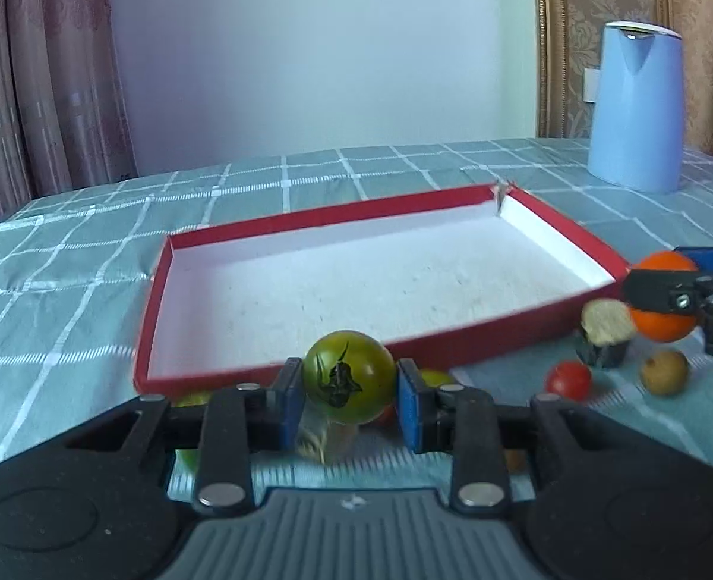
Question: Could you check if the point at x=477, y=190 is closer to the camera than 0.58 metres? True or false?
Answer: True.

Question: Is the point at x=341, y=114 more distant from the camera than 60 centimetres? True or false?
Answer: True.

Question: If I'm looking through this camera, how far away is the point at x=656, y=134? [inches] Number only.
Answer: 18.4

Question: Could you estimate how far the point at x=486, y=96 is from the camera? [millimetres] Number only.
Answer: 1088

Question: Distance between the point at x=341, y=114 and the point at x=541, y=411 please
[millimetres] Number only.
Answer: 1192

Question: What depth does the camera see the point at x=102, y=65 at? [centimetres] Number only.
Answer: 105.9

